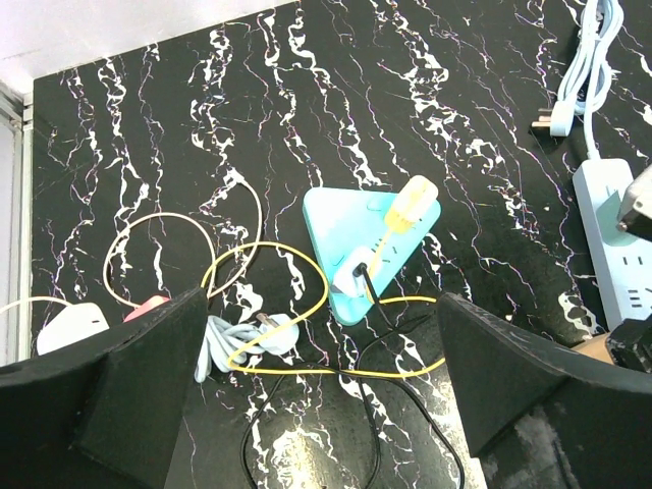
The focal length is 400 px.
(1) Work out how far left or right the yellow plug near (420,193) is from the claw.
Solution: right by 0.081 m
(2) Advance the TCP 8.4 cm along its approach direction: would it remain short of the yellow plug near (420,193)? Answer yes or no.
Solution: yes
